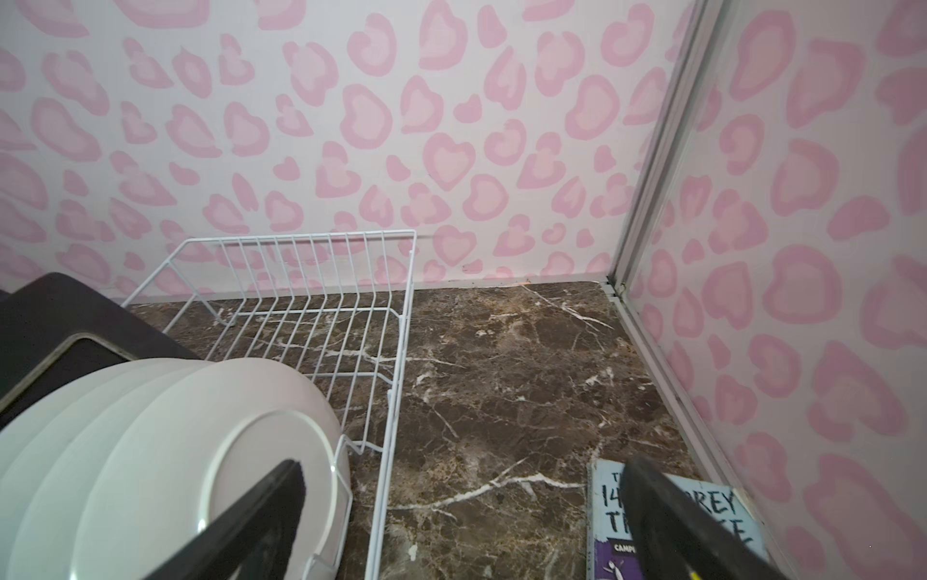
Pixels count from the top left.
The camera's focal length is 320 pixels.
**Robot, how far up or down in your own frame do you need to shift to line up with the book, in inches? Round it.**
In the wrist camera image, the vertical offset of the book from the gripper's pointing line is 9 in down.

**Along the approach direction, how far is the book past the fingertips, in inches? Round it.**
Depth-wise, along the approach, the book lies in front of the fingers by 3 in.

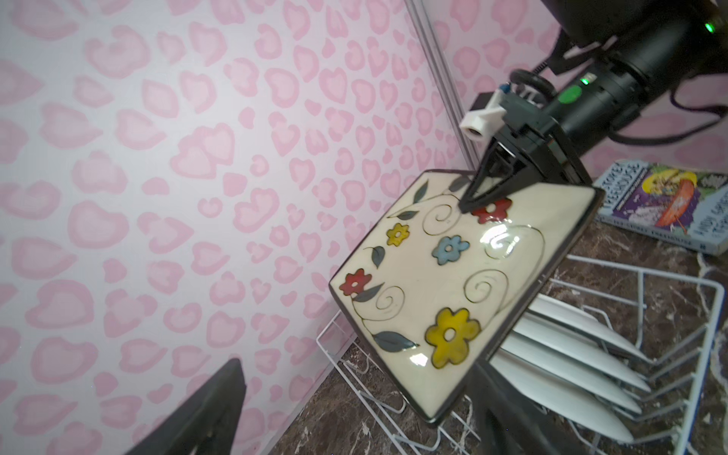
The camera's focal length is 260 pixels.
**Along the approach direction, how far is the outermost square plate at 438,281 past the fingertips, in inches? Round it.**
Depth-wise, along the approach, the outermost square plate at 438,281 lies in front of the fingers by 5 in.

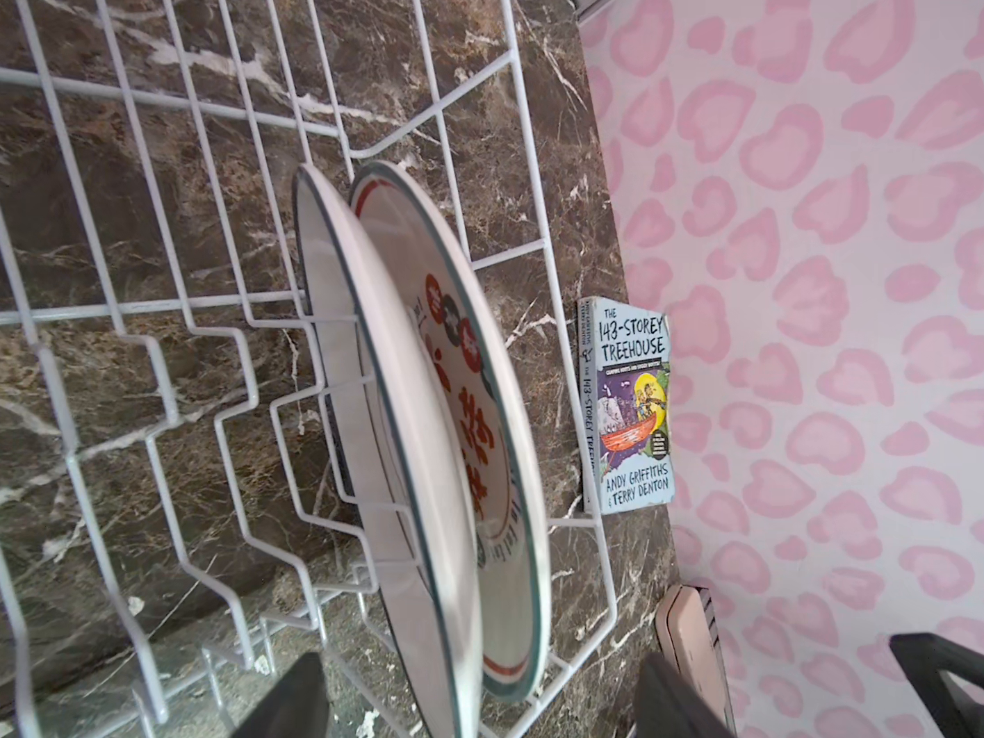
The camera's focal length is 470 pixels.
**Along the approach direction, how far is the book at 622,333 past the fingertips, in inches? Round it.**
Depth-wise, along the approach, the book lies in front of the fingers by 16 in.

